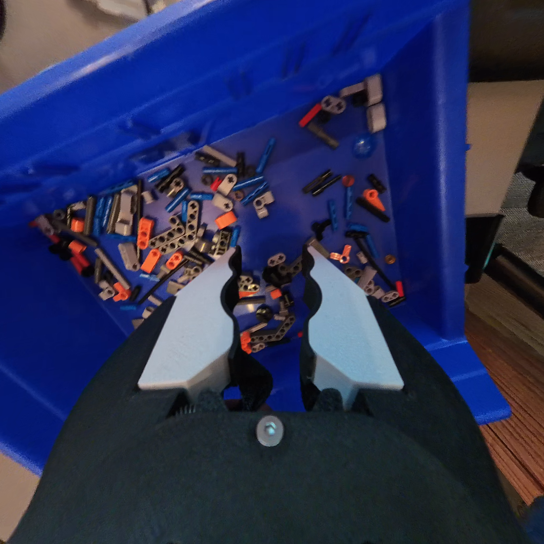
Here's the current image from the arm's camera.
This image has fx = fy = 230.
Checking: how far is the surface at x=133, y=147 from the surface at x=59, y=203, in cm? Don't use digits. Nine centimetres
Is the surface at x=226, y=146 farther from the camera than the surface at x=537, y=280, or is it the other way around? The surface at x=537, y=280
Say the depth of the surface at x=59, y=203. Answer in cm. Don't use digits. Sixteen centimetres
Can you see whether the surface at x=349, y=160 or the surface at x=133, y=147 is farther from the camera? The surface at x=349, y=160
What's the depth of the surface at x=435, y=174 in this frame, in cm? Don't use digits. Thirteen centimetres
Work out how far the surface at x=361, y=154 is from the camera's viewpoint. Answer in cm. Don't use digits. Sixteen centimetres
